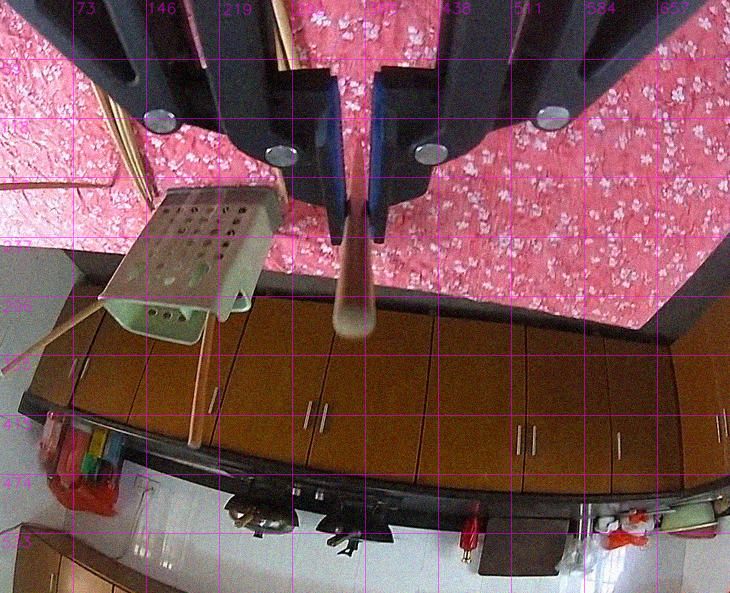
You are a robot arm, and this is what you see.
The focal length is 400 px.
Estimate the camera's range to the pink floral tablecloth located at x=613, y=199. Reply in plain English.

The pink floral tablecloth located at x=613, y=199 sits 283 millimetres from the camera.

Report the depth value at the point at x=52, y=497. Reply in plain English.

As far as I can tell, the point at x=52, y=497 is 1489 millimetres from the camera.

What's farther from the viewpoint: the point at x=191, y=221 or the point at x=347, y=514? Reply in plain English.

When the point at x=191, y=221 and the point at x=347, y=514 are compared by camera distance, the farther is the point at x=347, y=514.

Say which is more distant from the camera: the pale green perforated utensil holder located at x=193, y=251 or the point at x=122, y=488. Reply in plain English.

In terms of distance to the camera, between the pale green perforated utensil holder located at x=193, y=251 and the point at x=122, y=488 the larger belongs to the point at x=122, y=488.

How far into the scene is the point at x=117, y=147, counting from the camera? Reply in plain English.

The photo places the point at x=117, y=147 at a depth of 320 millimetres.

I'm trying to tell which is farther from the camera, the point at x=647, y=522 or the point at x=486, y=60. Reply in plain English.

Between the point at x=647, y=522 and the point at x=486, y=60, the more distant from the lens is the point at x=647, y=522.

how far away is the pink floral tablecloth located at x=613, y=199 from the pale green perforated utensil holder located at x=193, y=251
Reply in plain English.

As the crow flies, the pale green perforated utensil holder located at x=193, y=251 to the pink floral tablecloth located at x=613, y=199 is 362 millimetres.

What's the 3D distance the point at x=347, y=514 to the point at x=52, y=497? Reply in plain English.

The Euclidean distance from the point at x=347, y=514 to the point at x=52, y=497 measures 1748 millimetres.

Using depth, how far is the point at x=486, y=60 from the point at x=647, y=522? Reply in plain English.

Straight-line distance, the point at x=486, y=60 to the point at x=647, y=522: 2092 millimetres.

